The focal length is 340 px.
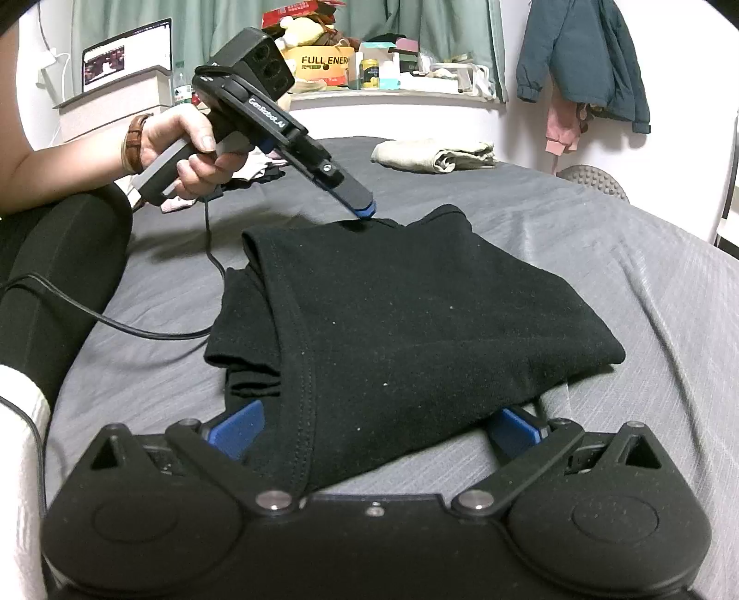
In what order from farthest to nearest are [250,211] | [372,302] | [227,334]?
[250,211] → [372,302] → [227,334]

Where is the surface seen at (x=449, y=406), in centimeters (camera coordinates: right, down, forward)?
(2.5, 3.0, 11.3)

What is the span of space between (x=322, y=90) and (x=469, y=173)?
2.036 feet

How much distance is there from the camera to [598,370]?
139 mm

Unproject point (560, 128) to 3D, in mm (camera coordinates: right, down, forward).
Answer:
(734, -755, 1054)

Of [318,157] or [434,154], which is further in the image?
[434,154]

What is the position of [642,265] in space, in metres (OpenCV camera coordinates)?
(0.235, -0.047, 0.231)

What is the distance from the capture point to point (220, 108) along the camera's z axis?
202 mm

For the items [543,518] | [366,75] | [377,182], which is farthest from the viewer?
[366,75]

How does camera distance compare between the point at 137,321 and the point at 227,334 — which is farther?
the point at 137,321

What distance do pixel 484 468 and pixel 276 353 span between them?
86mm

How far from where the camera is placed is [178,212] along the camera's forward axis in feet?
1.34

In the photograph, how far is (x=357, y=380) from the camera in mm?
112

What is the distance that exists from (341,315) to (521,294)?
8.4cm

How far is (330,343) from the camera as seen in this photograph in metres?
0.12

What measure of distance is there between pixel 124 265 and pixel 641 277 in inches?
18.67

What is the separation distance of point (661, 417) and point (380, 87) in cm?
112.5

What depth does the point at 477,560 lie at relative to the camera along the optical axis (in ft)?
0.14

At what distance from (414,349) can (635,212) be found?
45.4 centimetres

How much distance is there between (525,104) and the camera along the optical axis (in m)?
1.23

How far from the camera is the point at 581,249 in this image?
9.89 inches

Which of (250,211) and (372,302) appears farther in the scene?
(250,211)

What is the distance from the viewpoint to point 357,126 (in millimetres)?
922
